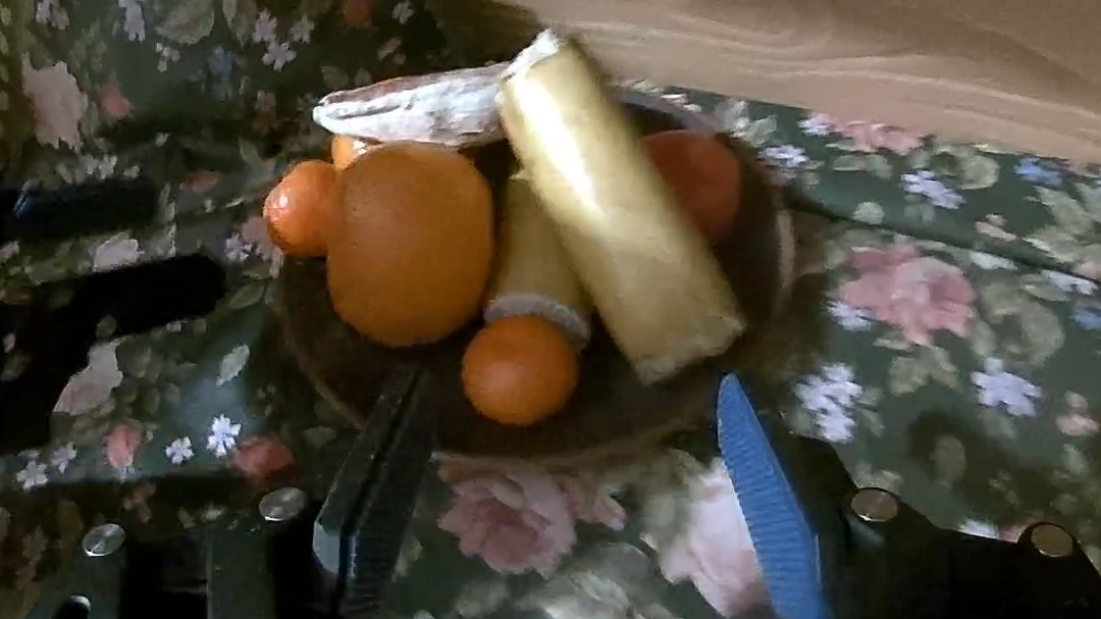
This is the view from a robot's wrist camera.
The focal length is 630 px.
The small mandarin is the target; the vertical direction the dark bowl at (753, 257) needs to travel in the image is down.
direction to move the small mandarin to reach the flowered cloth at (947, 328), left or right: right
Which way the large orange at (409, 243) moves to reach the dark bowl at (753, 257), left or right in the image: right.
